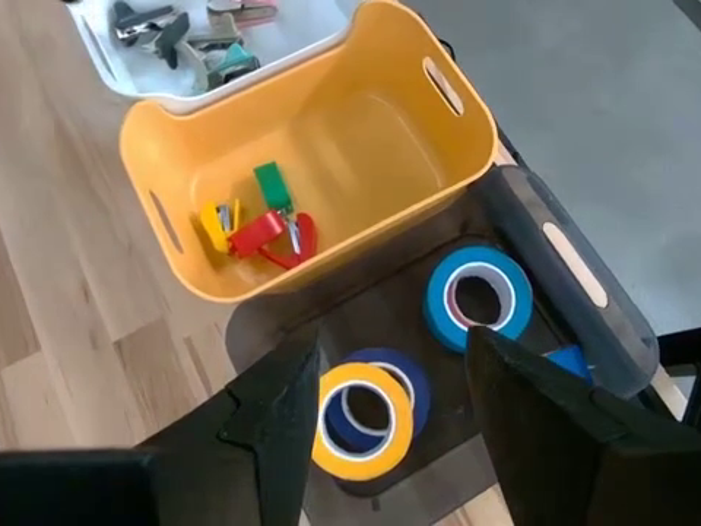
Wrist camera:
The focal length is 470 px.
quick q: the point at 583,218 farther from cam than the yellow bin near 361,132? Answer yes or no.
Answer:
Yes
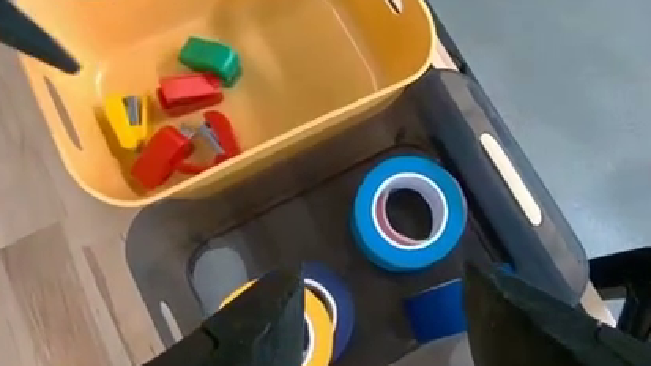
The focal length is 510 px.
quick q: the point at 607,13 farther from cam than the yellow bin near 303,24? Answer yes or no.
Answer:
Yes
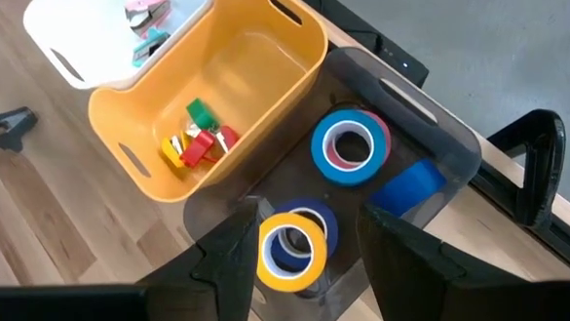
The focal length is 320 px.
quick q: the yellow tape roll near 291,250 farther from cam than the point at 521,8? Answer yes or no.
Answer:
No
